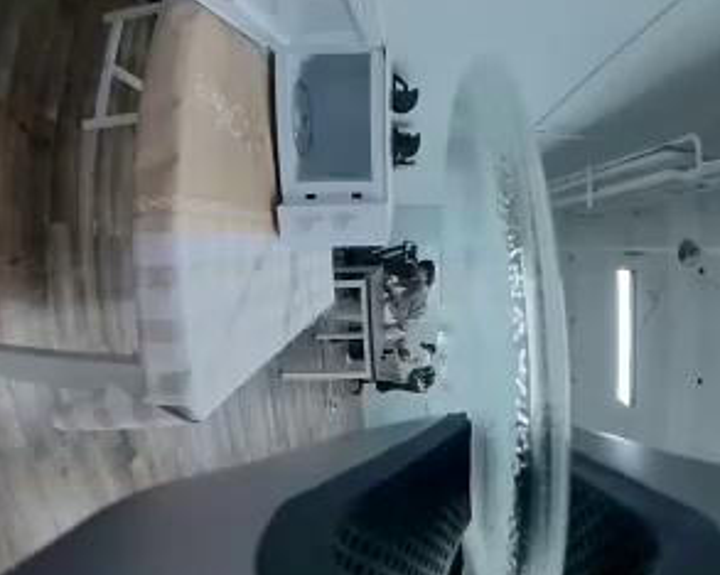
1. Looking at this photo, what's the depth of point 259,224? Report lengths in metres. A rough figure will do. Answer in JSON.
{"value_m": 0.8}
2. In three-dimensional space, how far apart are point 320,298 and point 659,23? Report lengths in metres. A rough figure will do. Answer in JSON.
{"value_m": 1.8}
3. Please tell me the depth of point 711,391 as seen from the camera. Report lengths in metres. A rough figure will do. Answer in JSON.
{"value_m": 2.2}
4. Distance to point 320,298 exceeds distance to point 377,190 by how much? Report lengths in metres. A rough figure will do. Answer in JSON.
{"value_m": 0.4}
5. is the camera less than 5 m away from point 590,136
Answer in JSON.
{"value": true}
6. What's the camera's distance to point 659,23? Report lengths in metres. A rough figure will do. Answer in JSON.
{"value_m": 1.0}
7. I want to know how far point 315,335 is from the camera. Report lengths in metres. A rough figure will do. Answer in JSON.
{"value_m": 4.0}
